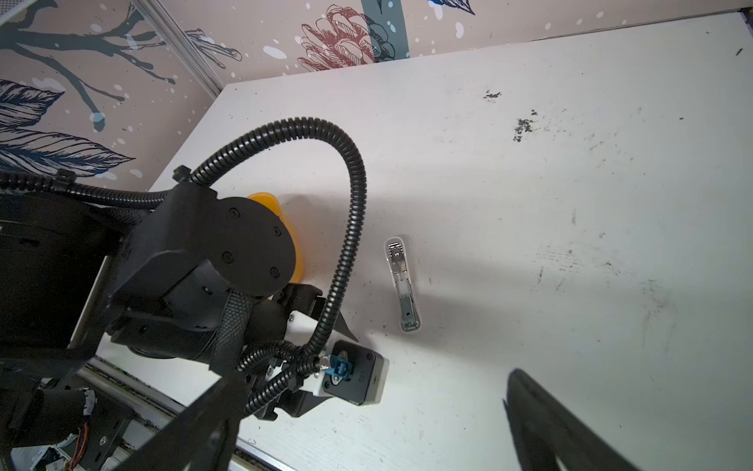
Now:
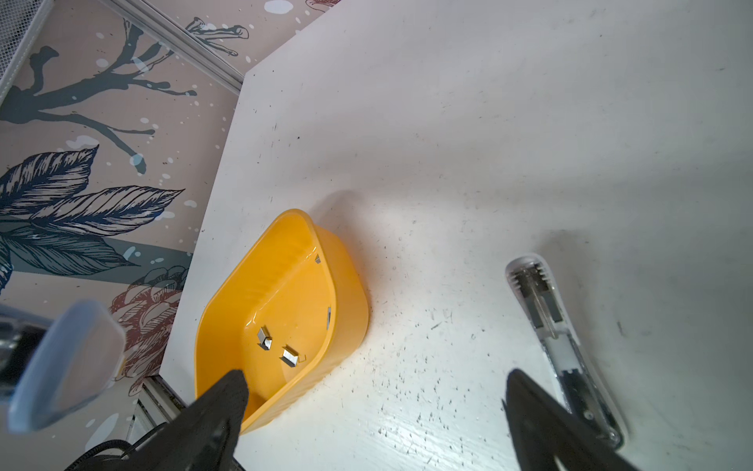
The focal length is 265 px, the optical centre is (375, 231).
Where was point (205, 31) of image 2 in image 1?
[202, 40]
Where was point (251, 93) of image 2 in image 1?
[230, 102]
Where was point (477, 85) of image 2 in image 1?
[395, 155]
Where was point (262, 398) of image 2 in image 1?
hidden
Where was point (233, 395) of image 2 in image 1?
on the gripper
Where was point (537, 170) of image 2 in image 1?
[413, 206]
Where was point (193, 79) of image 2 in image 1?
[176, 71]
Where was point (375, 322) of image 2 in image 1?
[305, 278]
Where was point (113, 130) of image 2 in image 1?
[84, 85]
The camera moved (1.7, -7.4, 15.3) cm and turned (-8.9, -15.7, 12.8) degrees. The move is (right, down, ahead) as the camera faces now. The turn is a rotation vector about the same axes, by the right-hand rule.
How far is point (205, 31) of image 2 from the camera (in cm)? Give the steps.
Match in image 1: (202, 40)
Lens distortion: small, but non-square pixels can throw off triangulation
Estimated depth ≈ 62.7 cm
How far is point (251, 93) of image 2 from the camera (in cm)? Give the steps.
Match in image 1: (230, 102)
Lens distortion: small, but non-square pixels can throw off triangulation
Estimated depth ≈ 63.6 cm
